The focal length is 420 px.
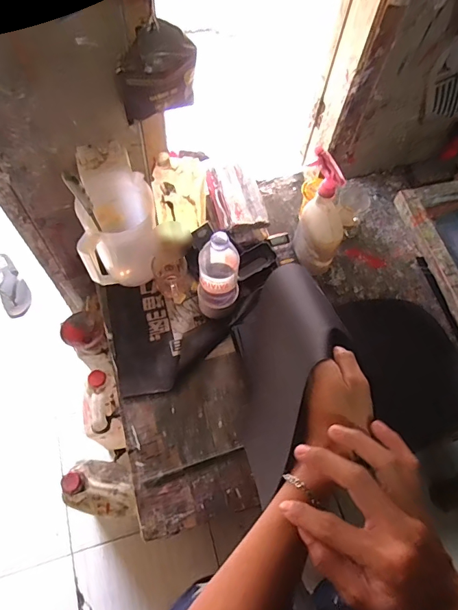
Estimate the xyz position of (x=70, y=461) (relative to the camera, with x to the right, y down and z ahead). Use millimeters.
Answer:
(-472, 466, 1235)

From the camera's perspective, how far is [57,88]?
681 millimetres

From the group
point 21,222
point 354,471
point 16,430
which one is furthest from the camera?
point 16,430

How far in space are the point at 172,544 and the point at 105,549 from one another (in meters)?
0.186

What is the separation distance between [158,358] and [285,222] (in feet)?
1.392

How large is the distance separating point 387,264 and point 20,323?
1.180 m

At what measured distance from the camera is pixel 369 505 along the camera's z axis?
0.966 ft

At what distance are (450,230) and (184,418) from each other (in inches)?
29.12

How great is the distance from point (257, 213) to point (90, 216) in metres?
0.347

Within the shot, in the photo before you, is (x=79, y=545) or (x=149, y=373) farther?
(x=79, y=545)

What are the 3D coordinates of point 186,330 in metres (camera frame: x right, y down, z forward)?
(-0.085, 0.051, 0.828)

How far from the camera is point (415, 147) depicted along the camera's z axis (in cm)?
100.2

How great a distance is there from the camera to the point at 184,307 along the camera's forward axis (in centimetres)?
85.1

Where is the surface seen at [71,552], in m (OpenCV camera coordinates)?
(-0.438, 0.690, 1.157)

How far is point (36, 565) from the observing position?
113.8 cm

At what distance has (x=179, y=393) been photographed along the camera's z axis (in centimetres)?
78.1

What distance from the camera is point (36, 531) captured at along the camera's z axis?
1176 millimetres

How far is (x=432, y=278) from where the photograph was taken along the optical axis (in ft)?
2.969

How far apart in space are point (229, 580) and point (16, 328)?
1321 mm

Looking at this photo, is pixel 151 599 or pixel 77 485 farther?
pixel 151 599

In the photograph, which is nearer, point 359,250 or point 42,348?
point 359,250

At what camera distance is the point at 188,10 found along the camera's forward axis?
2.182 m

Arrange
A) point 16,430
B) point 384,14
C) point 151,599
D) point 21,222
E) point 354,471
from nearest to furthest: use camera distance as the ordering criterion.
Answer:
point 354,471, point 384,14, point 21,222, point 151,599, point 16,430
